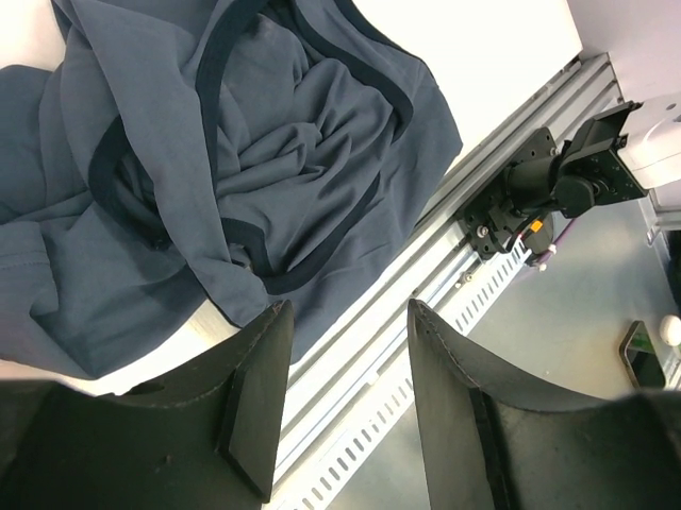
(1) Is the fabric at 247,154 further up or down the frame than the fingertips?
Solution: The fabric at 247,154 is further up in the frame.
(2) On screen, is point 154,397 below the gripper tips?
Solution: Yes.
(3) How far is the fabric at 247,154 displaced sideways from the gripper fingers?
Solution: Something like 6.8 centimetres to the left.
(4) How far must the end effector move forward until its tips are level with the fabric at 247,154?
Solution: 14.8 centimetres ahead.
